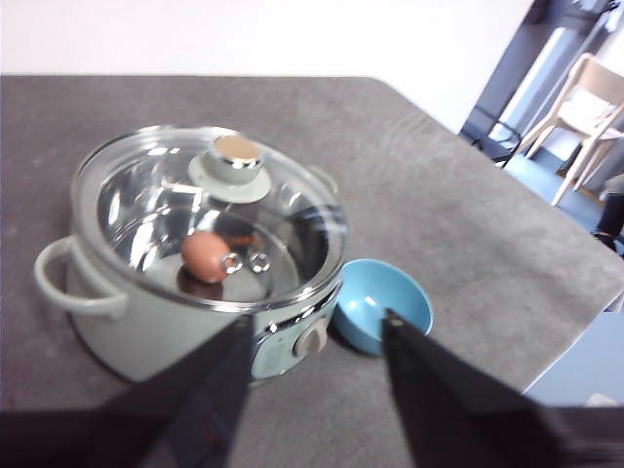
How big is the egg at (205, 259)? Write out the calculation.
Physical size ≈ 4.9 cm
Endpoints: (205, 231), (205, 281)
Size in the image = 281 − 231 = 50 px
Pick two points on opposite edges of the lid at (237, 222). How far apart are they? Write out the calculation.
Physical size ≈ 23.5 cm
Endpoints: (73, 182), (343, 248)
Size in the image = √((343 − 73)² + (248 − 182)²) = 278 px
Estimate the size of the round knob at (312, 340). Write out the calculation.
Physical size ≈ 3.7 cm
Endpoints: (297, 356), (327, 325)
Size in the image = √((327 − 297)² + (356 − 325)²) = 43 px
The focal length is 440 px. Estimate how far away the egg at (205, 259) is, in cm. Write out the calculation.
Depth = focal length × physical size ÷ size in the image = 440 × 4.9 ÷ 50 = 43.1 cm
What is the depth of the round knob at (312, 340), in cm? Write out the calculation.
Depth = focal length × physical size ÷ size in the image = 440 × 3.7 ÷ 43 = 37.9 cm
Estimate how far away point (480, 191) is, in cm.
88.7
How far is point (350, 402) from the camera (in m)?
0.447
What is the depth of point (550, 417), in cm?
5.6
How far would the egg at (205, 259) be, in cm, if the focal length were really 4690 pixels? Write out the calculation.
Depth = focal length × physical size ÷ size in the image = 4690 × 4.9 ÷ 50 = 459.6 cm
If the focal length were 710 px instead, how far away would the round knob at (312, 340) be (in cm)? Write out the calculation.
Depth = focal length × physical size ÷ size in the image = 710 × 3.7 ÷ 43 = 61.1 cm
